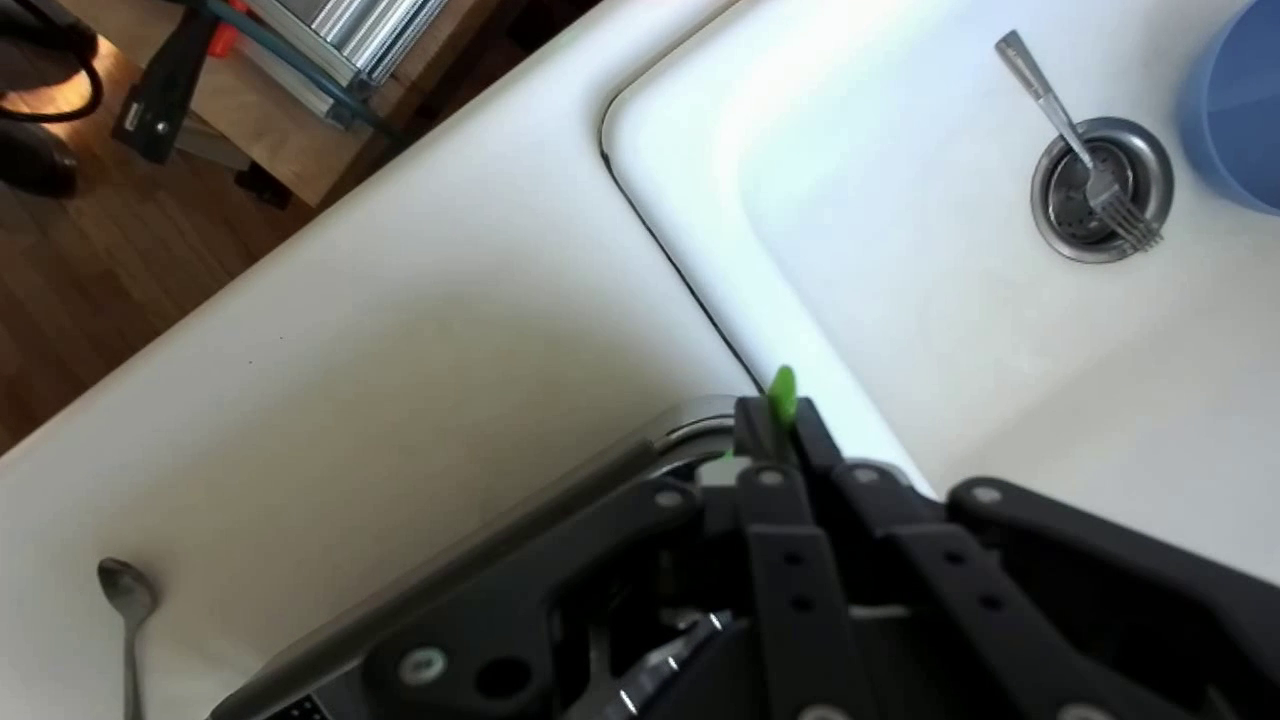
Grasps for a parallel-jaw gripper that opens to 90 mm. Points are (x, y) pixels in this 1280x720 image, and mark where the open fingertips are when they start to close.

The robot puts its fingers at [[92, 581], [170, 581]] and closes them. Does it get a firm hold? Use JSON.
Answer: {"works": true}

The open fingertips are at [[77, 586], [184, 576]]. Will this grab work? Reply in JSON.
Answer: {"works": true}

